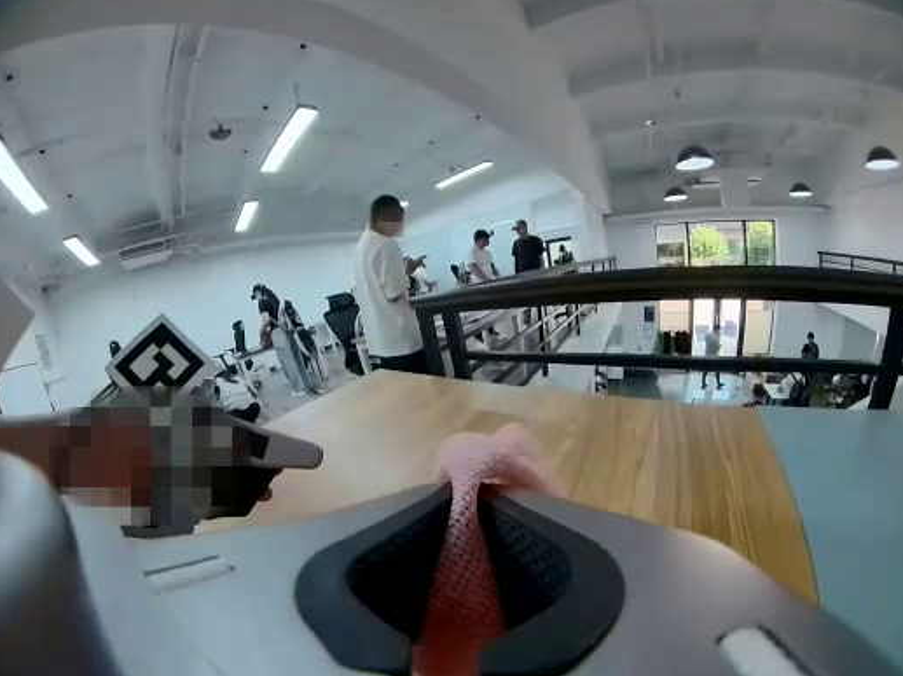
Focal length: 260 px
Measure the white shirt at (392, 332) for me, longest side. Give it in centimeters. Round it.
71
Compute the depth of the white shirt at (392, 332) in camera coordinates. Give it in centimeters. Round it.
140
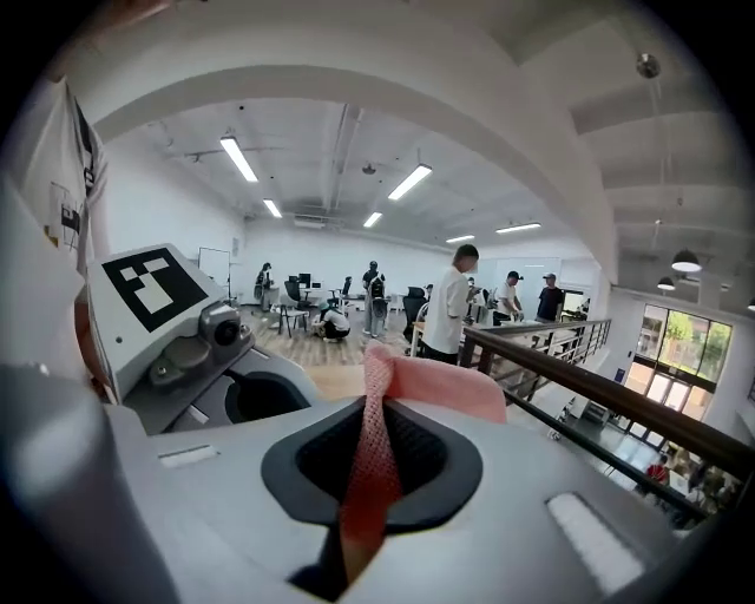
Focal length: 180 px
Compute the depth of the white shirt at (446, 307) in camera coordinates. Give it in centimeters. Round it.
134
